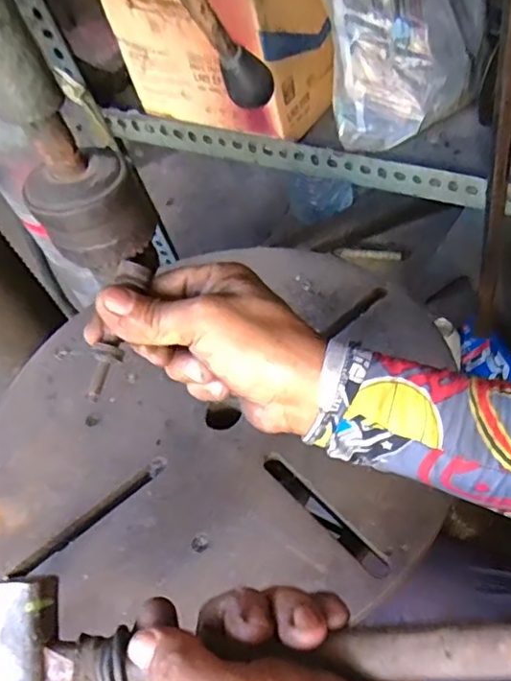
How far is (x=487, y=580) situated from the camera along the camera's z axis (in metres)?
0.536

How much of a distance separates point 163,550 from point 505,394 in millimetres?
278

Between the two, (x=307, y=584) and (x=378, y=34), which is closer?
(x=307, y=584)

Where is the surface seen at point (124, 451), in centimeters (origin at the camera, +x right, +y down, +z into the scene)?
(-9.9, 9.5, 50.2)

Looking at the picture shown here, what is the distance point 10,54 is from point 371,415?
0.697ft

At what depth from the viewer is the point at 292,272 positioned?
0.592 metres

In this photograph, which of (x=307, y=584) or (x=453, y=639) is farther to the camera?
(x=307, y=584)

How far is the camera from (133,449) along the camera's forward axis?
50.1 cm

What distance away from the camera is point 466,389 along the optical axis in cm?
29.0

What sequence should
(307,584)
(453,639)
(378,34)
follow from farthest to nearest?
1. (378,34)
2. (307,584)
3. (453,639)

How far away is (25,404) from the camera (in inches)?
21.66

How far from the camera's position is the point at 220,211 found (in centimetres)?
152.4

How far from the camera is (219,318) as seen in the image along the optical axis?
29.8 cm

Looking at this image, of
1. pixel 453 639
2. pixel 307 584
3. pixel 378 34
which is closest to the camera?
pixel 453 639

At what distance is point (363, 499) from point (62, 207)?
26.0 cm

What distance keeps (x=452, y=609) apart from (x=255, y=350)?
408 millimetres

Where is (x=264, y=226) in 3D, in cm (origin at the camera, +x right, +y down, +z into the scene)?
(4.4, -26.6, 151.5)

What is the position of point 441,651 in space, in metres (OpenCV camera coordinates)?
(0.077, 0.130, 0.216)

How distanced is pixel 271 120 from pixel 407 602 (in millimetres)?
522

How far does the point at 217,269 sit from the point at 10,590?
185 millimetres

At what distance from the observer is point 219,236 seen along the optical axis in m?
1.567

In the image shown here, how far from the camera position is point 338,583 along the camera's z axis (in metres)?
0.379

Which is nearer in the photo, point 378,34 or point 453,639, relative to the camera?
point 453,639
